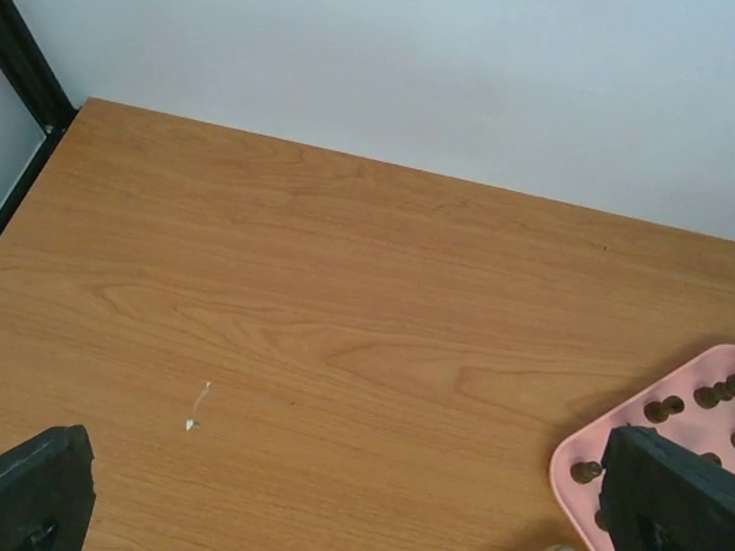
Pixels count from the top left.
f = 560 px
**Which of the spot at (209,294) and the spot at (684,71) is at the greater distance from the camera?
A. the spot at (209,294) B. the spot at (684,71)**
A

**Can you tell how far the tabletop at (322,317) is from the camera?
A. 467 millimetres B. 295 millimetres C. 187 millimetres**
A

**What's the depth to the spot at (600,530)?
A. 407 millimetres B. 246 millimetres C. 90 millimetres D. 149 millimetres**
A

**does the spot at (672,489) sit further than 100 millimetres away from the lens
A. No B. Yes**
A

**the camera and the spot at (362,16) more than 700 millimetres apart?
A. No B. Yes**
A

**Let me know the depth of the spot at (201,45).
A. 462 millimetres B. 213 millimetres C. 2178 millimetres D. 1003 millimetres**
A

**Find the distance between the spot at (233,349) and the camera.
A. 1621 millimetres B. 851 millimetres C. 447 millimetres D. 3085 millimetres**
C

